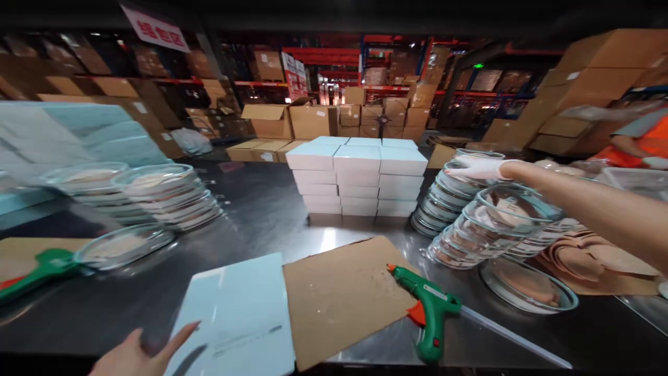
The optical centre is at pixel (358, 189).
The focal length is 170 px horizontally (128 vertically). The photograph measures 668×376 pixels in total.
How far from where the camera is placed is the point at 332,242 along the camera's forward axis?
58.2 cm

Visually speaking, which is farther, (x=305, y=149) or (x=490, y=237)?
(x=305, y=149)

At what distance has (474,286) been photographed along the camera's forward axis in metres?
0.472

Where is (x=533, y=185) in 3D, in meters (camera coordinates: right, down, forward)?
(0.287, -0.009, 0.272)

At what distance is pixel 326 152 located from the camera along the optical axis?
521 millimetres

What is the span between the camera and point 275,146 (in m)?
1.971

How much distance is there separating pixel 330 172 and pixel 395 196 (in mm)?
251

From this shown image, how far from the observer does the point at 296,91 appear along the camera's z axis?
7.561 m

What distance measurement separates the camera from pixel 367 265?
18.65 inches

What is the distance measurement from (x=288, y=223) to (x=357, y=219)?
0.272 metres

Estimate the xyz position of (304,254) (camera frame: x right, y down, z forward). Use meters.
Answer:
(-0.168, 0.266, 0.509)

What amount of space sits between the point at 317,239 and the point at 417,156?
0.503 metres

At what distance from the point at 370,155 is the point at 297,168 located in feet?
0.764

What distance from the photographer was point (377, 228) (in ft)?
2.365

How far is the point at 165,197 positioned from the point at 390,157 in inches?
27.99

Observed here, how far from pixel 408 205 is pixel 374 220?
0.181 meters

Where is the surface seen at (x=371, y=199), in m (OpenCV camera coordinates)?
(0.046, 0.048, 0.608)

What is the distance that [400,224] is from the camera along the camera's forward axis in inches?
27.55

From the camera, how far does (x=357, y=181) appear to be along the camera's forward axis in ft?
1.794
